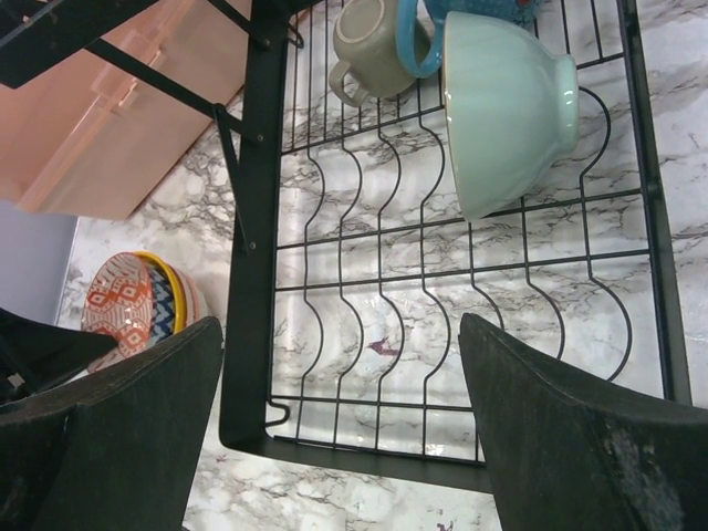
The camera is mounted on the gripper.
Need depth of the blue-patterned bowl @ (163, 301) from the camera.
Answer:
Approximately 14.3in
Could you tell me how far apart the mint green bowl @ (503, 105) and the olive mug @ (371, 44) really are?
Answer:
Approximately 5.3in
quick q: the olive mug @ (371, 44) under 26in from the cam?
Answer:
Yes
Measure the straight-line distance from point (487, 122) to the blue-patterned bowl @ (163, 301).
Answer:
Approximately 11.4in
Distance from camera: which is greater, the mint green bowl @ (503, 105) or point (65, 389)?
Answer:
The mint green bowl @ (503, 105)
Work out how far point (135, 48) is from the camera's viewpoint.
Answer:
Approximately 15.0in
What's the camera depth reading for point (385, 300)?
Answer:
Approximately 13.7in
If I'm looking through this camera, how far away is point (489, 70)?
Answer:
Approximately 8.3in
